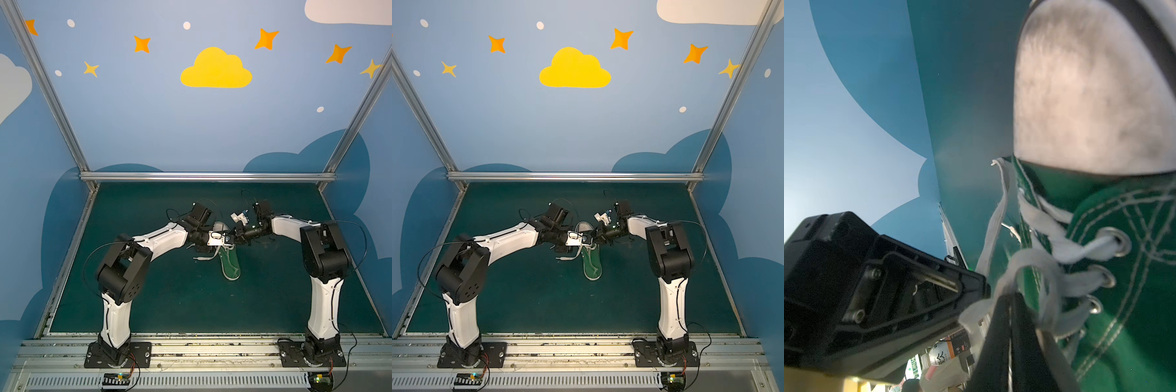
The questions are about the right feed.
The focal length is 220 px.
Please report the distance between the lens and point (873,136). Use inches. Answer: Estimated at 25.6 in.
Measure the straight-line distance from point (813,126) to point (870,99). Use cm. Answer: It's about 15.2 cm.
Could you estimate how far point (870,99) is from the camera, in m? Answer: Roughly 0.606 m from the viewpoint.
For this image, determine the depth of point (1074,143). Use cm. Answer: It's roughly 6.2 cm from the lens.
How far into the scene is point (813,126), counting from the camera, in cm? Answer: I'd say 60.6 cm.
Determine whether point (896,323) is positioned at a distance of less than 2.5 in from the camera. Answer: no
